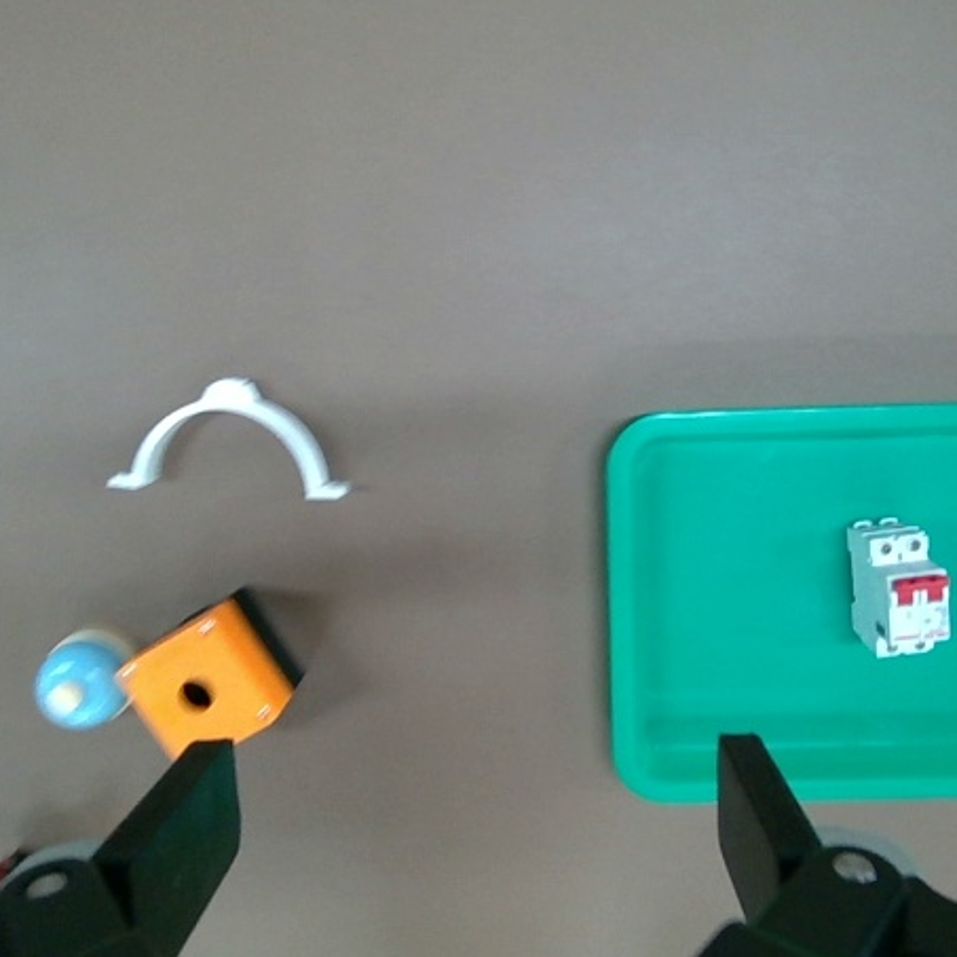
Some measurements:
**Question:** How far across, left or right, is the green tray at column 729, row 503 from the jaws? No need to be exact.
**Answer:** right 145 mm

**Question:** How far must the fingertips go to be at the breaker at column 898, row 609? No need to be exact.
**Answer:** approx. 390 mm

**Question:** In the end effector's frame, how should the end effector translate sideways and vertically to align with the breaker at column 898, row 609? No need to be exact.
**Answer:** right 230 mm, down 68 mm

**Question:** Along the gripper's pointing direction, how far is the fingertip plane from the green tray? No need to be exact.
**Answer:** approx. 375 mm

